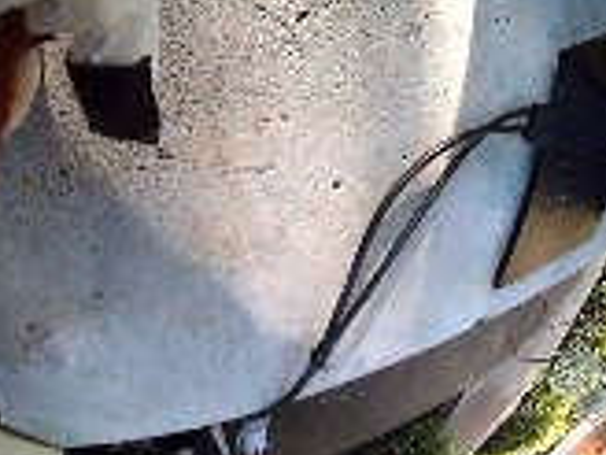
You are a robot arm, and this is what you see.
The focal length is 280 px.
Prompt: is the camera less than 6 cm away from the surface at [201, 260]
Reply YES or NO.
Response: NO

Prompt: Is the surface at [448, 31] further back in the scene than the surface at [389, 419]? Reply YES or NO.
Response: NO

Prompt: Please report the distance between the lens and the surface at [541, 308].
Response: about 167.0 cm

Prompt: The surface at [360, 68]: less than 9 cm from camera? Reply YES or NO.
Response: NO

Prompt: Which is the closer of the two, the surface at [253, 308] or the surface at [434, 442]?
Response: the surface at [253, 308]

